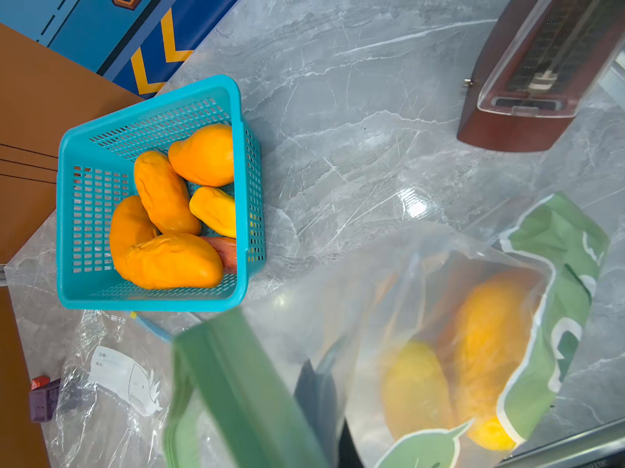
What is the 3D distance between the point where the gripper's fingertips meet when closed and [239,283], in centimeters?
21.4

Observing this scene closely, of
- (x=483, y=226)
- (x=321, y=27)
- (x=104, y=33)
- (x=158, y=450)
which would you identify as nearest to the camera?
(x=483, y=226)

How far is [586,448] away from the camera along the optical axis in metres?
0.264

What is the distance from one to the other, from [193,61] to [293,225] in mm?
346

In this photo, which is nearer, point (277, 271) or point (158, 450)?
point (277, 271)

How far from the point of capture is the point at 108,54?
1.429 feet

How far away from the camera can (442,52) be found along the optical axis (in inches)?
12.76

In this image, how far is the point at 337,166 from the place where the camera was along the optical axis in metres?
0.368

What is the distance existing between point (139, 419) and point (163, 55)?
2.032ft

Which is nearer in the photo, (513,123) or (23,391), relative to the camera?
(513,123)

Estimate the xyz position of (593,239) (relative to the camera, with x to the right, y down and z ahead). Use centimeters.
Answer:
(26.3, 0.5, 24.2)

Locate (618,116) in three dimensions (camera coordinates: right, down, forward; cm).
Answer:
(31.2, -11.2, 26.2)

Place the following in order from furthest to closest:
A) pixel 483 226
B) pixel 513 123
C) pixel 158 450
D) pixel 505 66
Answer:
pixel 158 450 > pixel 483 226 > pixel 513 123 > pixel 505 66

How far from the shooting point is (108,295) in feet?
1.312

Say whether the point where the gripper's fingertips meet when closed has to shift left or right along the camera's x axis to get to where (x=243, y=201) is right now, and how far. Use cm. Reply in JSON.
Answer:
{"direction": "left", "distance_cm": 7.9}

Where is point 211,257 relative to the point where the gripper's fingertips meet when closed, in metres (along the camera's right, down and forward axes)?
(-0.130, -0.021, 0.240)

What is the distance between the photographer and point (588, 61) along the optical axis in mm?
183

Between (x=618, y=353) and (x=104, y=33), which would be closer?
(x=618, y=353)

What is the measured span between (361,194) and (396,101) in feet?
0.401

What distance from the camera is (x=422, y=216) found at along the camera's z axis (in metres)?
0.326

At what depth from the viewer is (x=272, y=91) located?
1.346 feet

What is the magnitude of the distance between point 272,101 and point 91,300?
381 mm

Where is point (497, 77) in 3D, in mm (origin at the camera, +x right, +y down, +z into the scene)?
(160, -126, 222)

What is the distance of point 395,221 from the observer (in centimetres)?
33.8

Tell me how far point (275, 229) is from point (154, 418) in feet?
1.273

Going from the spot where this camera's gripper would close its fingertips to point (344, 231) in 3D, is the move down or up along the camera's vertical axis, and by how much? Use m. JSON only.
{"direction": "up", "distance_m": 0.052}

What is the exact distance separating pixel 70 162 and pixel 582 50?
0.634 m
